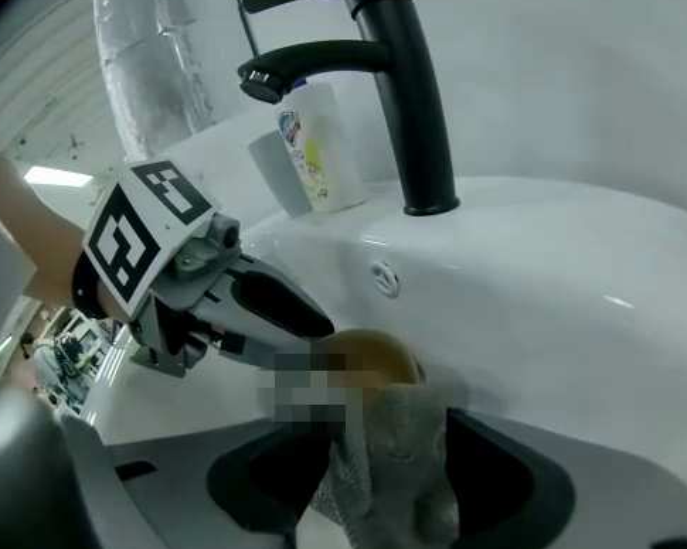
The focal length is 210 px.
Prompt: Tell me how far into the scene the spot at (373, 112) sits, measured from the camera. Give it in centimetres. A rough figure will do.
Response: approximately 26 cm

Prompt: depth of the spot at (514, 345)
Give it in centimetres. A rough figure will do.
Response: approximately 8 cm

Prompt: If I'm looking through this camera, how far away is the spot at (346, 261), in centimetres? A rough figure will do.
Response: approximately 19 cm

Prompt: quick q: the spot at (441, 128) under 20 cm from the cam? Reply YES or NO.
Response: YES

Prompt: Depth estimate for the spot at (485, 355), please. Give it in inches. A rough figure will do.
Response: approximately 4 in

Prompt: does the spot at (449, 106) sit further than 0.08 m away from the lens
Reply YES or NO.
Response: YES

